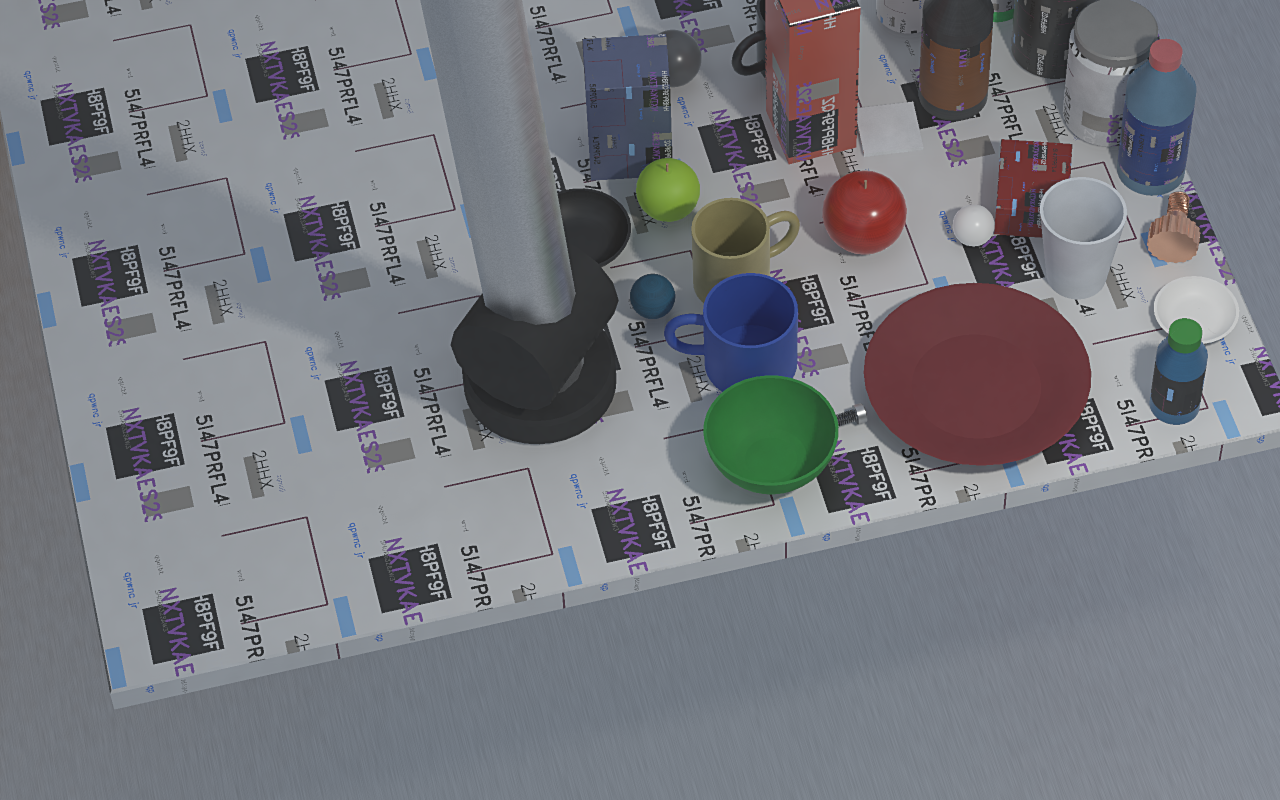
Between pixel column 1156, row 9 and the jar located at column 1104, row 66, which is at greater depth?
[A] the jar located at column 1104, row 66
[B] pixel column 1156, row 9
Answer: [B]
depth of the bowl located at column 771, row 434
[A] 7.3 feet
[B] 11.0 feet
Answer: [B]
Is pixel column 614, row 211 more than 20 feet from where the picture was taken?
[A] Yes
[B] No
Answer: [B]
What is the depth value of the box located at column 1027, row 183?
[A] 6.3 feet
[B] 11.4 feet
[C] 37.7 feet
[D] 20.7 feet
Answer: [B]
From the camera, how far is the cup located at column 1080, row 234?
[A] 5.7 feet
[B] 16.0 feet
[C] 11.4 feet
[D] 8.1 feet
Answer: [C]
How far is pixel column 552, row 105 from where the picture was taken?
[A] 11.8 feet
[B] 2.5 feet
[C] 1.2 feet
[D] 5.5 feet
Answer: [A]
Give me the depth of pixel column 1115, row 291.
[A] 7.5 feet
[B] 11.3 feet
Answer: [B]
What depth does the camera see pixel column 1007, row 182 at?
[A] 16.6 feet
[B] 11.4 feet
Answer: [B]
